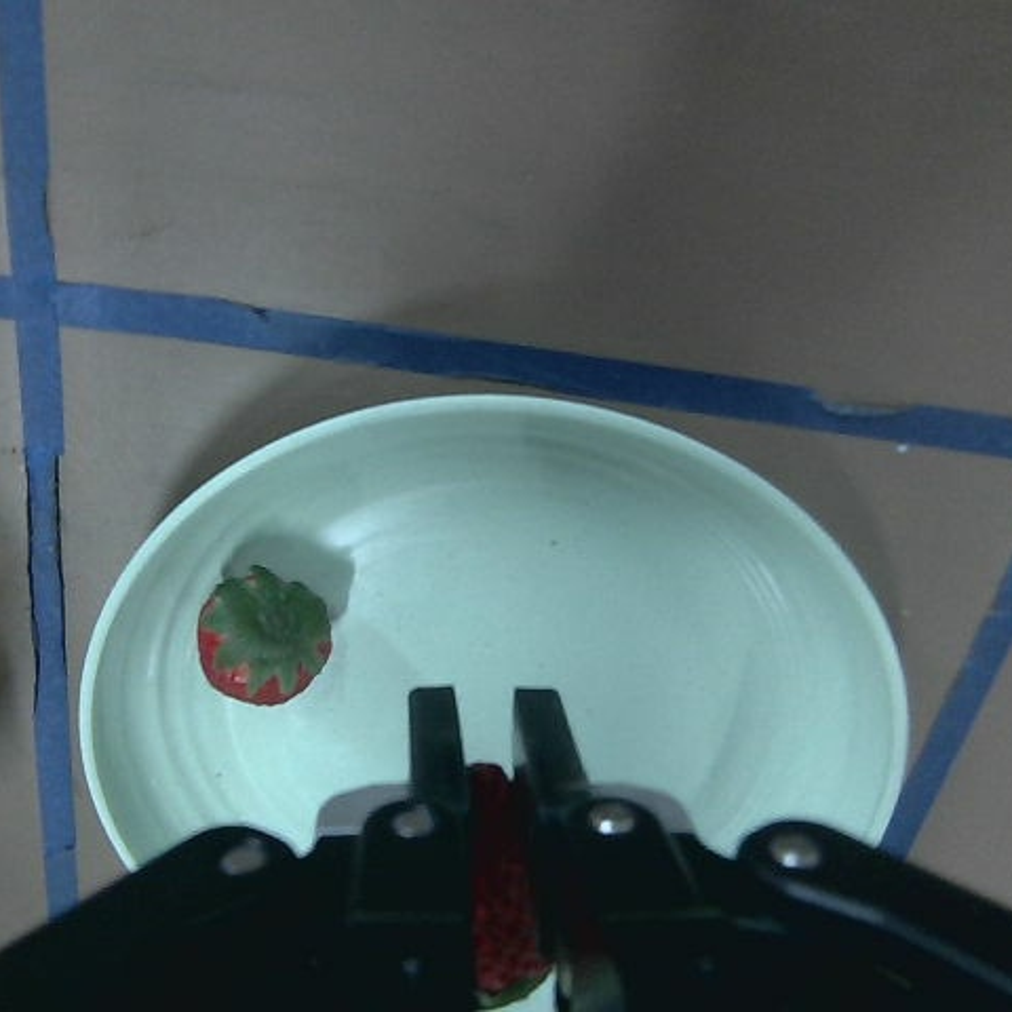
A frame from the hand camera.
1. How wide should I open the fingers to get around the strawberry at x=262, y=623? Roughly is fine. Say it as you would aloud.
Three centimetres
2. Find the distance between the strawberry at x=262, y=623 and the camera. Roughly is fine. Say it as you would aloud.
Twenty-two centimetres
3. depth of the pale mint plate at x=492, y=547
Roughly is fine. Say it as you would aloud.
Twenty-three centimetres
